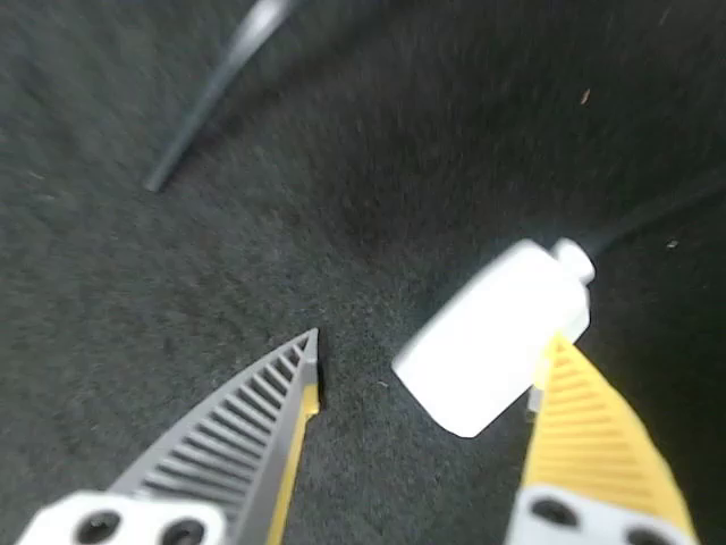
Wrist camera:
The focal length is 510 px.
between the spot at column 584, row 454 and the white plug at column 494, row 342 which is further from camera
Answer in a sentence. Between the white plug at column 494, row 342 and the spot at column 584, row 454, the one that lies farther from the camera is the white plug at column 494, row 342.
between the spot at column 353, row 495 and the spot at column 246, row 114 which is further from camera
Answer in a sentence. Between the spot at column 246, row 114 and the spot at column 353, row 495, the one that lies farther from the camera is the spot at column 353, row 495.
The spot at column 584, row 454 to the white plug at column 494, row 342, how far, in meters? Answer in a sentence. The spot at column 584, row 454 and the white plug at column 494, row 342 sit about 0.039 m from each other.
Where along the depth axis is the spot at column 177, row 114, counting from the camera, in meters? Answer in a sentence. The depth of the spot at column 177, row 114 is 0.144 m.
Find out if the spot at column 307, row 120 is farther than 0.3 m from the camera
Write 1 for yes and 0 for no. 0
